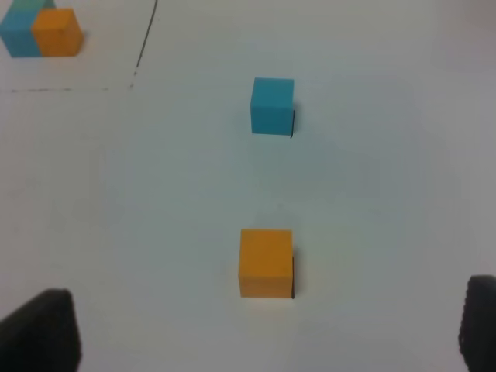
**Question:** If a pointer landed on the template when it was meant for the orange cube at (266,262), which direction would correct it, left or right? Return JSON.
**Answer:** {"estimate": "right"}

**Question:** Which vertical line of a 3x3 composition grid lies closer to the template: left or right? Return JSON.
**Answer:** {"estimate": "left"}

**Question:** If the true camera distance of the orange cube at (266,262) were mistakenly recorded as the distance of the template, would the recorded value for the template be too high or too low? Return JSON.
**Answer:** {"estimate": "too low"}

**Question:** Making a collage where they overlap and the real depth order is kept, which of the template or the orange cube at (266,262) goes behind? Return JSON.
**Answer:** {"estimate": "the template"}

